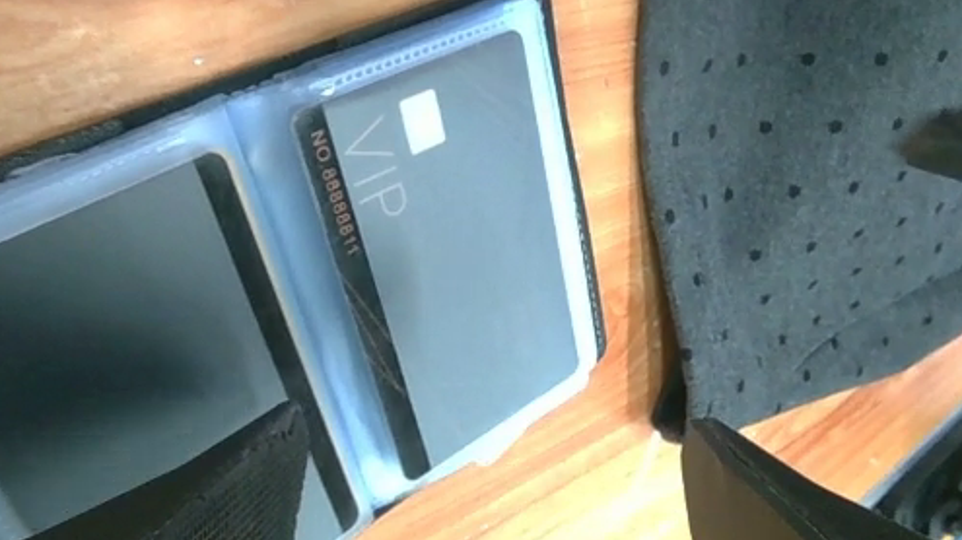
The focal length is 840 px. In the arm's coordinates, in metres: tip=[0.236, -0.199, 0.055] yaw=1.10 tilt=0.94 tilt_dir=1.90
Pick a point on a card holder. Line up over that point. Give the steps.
Card holder: pixel (170, 292)
Where the gripper would land: (387, 376)
Error right in the image ≈ -0.043 m
Error up in the image ≈ 0.024 m
Image right, in the arm's axes = (cos(yaw), sin(yaw)) = (cos(1.10), sin(1.10)) = (0.454, 0.891)
Image up, in the arm's axes = (-sin(yaw), cos(yaw)) = (-0.891, 0.454)
Move = error right * image right + error up * image up = -0.043 * (0.454, 0.891) + 0.024 * (-0.891, 0.454) = (-0.041, -0.027) m
New position = tip + move = (0.236, -0.199) + (-0.041, -0.027) = (0.195, -0.226) m
Distance to move = sqrt((-0.041)^2 + (-0.027)^2) = 0.049 m
Lined up to begin with (within 0.02 m)? 0.049 >= 0.02, so no
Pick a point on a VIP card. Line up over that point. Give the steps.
VIP card: pixel (451, 255)
Where the gripper would land: (387, 376)
Error right in the image ≈ 0.015 m
Error up in the image ≈ 0.025 m
Image right, in the arm's axes = (cos(yaw), sin(yaw)) = (cos(1.10), sin(1.10)) = (0.454, 0.891)
Image up, in the arm's axes = (-sin(yaw), cos(yaw)) = (-0.891, 0.454)
Move = error right * image right + error up * image up = 0.015 * (0.454, 0.891) + 0.025 * (-0.891, 0.454) = (-0.015, 0.025) m
New position = tip + move = (0.236, -0.199) + (-0.015, 0.025) = (0.221, -0.174) m
Distance to move = sqrt((-0.015)^2 + 0.025^2) = 0.029 m
Lined up to begin with (within 0.02 m)? 0.029 >= 0.02, so no
